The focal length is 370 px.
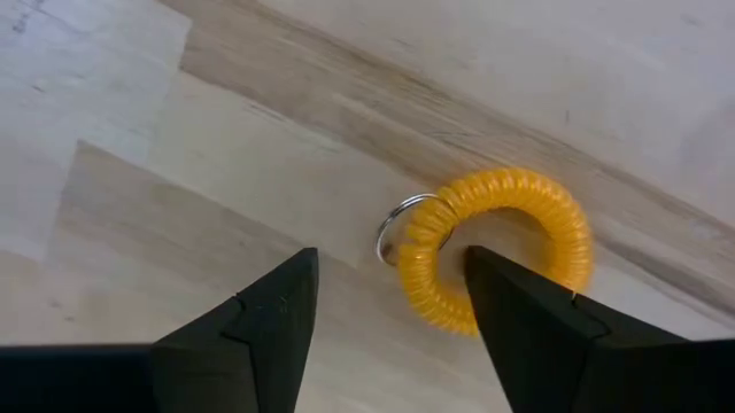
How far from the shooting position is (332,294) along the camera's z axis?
12.1 centimetres

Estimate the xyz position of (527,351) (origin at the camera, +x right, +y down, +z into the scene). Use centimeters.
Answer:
(3.4, 3.1, 7.8)

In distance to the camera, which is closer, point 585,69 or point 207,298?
point 585,69

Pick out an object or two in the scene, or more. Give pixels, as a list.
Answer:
- orange coiled ring [535,202]
- small metal key ring [386,224]

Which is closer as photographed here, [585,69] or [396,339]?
[585,69]

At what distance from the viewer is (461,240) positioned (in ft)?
0.37

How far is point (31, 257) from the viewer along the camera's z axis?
0.12m

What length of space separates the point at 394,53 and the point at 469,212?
47mm

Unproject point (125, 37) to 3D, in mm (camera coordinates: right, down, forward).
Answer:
(-65, -46, 101)

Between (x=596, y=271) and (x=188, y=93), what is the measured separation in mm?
133

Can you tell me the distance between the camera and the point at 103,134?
109 mm

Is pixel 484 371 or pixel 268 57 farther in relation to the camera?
pixel 484 371

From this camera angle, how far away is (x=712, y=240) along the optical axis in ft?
0.37

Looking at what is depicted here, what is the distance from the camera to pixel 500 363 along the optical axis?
90 millimetres

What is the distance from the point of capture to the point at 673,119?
0.10 meters

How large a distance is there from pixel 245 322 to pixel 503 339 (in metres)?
0.06

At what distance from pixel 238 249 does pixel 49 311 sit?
0.235ft

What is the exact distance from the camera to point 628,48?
0.10m
